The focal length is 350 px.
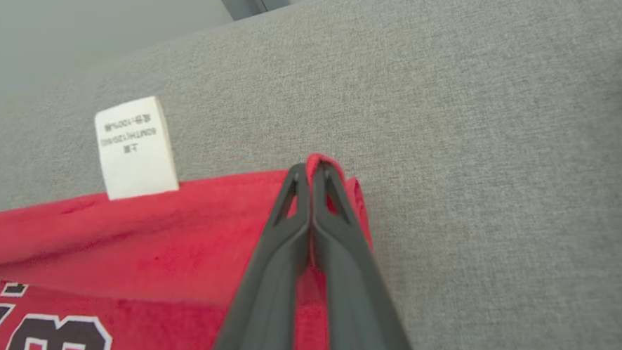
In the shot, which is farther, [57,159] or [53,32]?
[53,32]

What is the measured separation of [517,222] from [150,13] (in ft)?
2.168

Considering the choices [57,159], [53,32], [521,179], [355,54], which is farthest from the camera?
[53,32]

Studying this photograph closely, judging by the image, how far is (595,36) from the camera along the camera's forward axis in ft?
0.565

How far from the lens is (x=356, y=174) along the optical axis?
17.6cm

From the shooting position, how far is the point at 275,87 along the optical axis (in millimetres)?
221

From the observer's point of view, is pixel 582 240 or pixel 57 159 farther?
pixel 57 159

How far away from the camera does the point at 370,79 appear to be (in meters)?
0.201

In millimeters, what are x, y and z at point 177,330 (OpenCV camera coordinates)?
(-59, 69, 157)

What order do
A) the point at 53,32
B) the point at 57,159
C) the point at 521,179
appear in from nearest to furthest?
the point at 521,179 → the point at 57,159 → the point at 53,32

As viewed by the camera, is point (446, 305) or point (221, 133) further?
point (221, 133)

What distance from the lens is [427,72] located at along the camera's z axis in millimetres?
191

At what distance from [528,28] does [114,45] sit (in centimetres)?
73.1

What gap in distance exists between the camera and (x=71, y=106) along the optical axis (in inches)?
11.43

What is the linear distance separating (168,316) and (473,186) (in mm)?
151

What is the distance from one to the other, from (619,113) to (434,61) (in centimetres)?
8.7

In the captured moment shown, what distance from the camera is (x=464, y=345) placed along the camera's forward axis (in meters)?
0.135

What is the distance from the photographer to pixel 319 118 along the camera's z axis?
0.199m

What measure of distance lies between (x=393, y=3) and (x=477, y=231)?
16.3 centimetres

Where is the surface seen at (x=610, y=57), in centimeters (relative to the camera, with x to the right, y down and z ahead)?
(14.7, -5.7, 16.5)

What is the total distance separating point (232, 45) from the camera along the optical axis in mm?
266

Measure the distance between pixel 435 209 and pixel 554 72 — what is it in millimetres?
94

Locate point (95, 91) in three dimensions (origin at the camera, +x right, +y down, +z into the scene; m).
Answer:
(-0.192, -0.074, 0.293)
